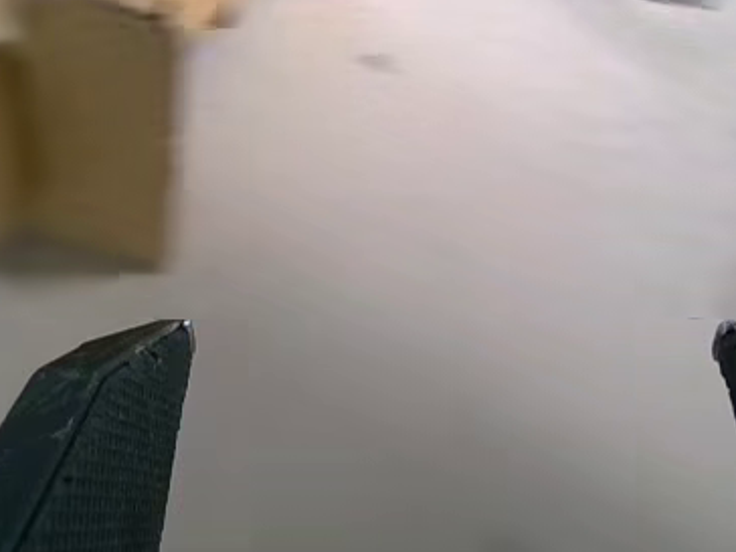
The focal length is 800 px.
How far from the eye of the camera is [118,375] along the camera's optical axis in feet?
0.254

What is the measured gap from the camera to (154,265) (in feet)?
0.460

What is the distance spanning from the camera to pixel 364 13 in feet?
0.747

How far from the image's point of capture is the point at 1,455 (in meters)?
0.065

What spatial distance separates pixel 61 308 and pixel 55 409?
0.063m

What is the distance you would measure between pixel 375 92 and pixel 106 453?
143 mm

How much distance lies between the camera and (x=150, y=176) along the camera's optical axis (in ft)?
0.438

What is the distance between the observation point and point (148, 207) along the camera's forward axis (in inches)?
5.40

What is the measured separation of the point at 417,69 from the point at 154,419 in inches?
5.81

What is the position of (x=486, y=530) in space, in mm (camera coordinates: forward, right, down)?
(114, 17, 37)

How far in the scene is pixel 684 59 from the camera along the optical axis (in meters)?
0.258

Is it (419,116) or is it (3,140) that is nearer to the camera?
(3,140)

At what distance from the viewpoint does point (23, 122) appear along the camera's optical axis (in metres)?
0.128

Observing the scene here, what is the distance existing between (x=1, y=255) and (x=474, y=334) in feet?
0.272

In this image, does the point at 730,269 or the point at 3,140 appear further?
the point at 730,269

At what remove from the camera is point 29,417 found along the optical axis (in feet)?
0.229

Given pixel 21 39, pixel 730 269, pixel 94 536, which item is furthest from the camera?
pixel 730 269

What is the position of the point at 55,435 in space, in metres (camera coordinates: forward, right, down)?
(0.067, -0.026, 0.014)

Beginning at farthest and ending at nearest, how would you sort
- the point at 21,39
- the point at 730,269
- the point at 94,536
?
the point at 730,269
the point at 21,39
the point at 94,536

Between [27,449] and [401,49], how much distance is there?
0.570 ft

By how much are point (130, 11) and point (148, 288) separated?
0.045 m

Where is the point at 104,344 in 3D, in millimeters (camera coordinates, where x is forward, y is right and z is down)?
(87, -29, 8)

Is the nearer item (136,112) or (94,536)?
(94,536)
